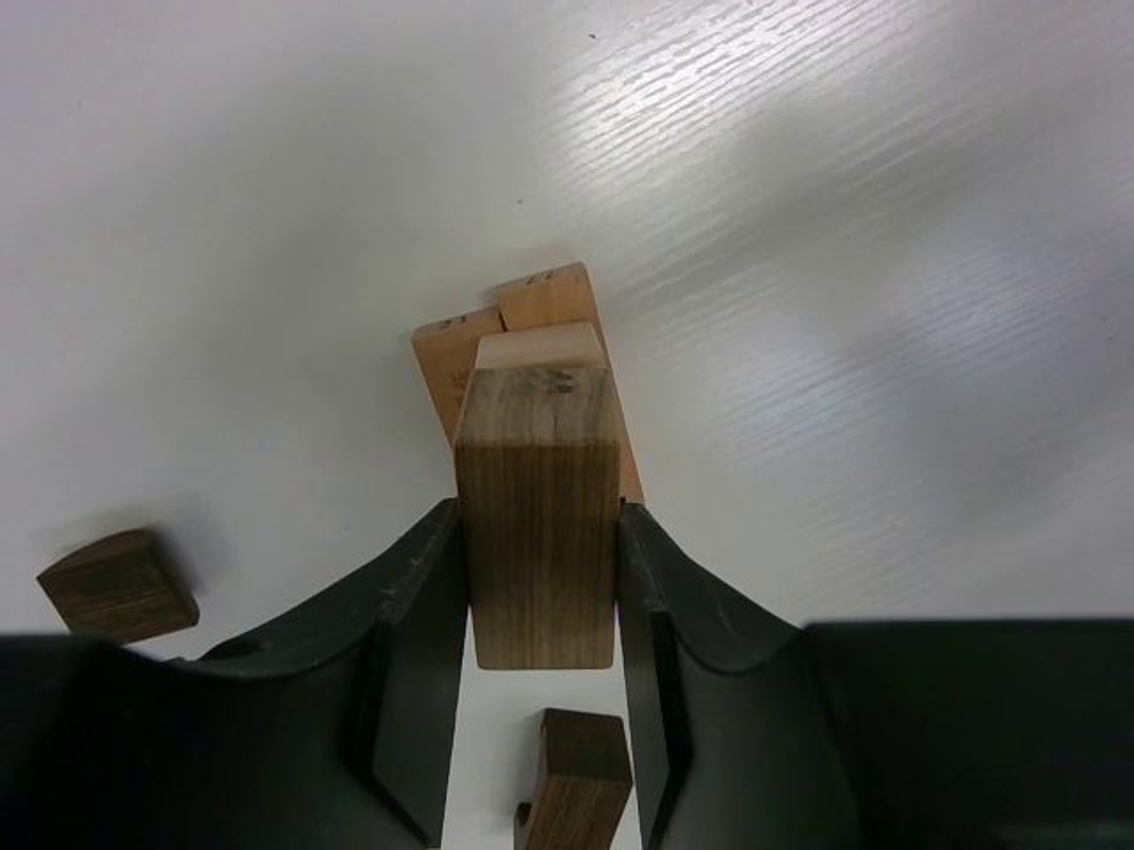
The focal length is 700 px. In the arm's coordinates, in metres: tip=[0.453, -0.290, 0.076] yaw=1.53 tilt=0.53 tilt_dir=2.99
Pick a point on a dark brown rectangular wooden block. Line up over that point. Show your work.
Dark brown rectangular wooden block: pixel (537, 438)
Where the gripper would land: (542, 512)
Gap right in the image: about -0.001 m
Gap up in the image: about 0.024 m
Image right, in the arm's axes = (cos(yaw), sin(yaw)) = (cos(1.53), sin(1.53)) = (0.041, 0.999)
Image up, in the arm's axes = (-sin(yaw), cos(yaw)) = (-0.999, 0.041)
Move = gap right * image right + gap up * image up = -0.001 * (0.041, 0.999) + 0.024 * (-0.999, 0.041) = (-0.024, 0.000) m
New position = tip + move = (0.453, -0.290) + (-0.024, 0.000) = (0.429, -0.290) m
Length of the move = sqrt((-0.024)^2 + 0.000^2) = 0.024 m
Lined up already (within 0.02 m)? 0.024 >= 0.02, so no
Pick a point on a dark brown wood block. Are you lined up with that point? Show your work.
Dark brown wood block: pixel (585, 780)
Where the gripper would land: (542, 512)
Gap right in the image: about 0.013 m
Gap up in the image: about -0.120 m
Image right, in the arm's axes = (cos(yaw), sin(yaw)) = (cos(1.53), sin(1.53)) = (0.041, 0.999)
Image up, in the arm's axes = (-sin(yaw), cos(yaw)) = (-0.999, 0.041)
Move = gap right * image right + gap up * image up = 0.013 * (0.041, 0.999) + (-0.120) * (-0.999, 0.041) = (0.120, 0.008) m
New position = tip + move = (0.453, -0.290) + (0.120, 0.008) = (0.573, -0.282) m
Length of the move = sqrt(0.120^2 + 0.008^2) = 0.120 m
Lined up (within 0.02 m)? 0.120 >= 0.02, so no
